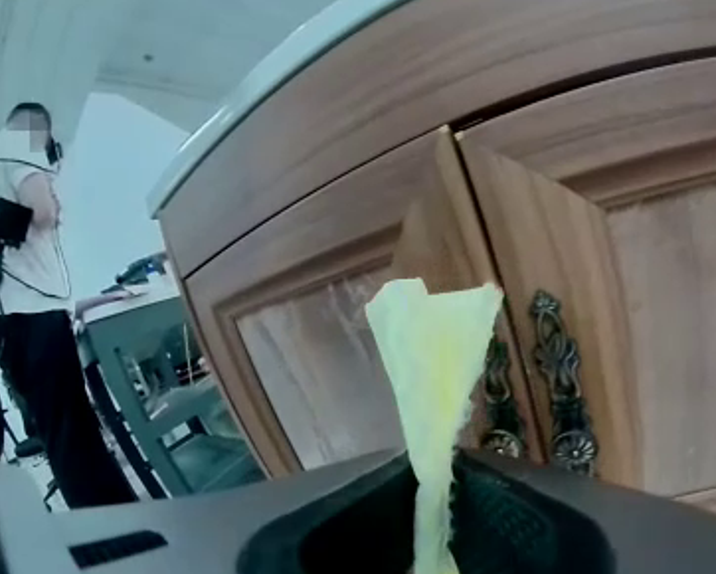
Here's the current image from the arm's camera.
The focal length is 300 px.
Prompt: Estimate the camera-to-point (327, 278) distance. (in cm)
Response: Around 18.3 cm.

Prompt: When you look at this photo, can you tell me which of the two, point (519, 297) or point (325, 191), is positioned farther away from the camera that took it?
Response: Point (325, 191).

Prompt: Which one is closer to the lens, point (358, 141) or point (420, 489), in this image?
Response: Point (420, 489).

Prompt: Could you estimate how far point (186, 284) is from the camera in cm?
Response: Around 28.2 cm.

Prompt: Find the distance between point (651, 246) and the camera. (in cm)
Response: Around 8.4 cm.

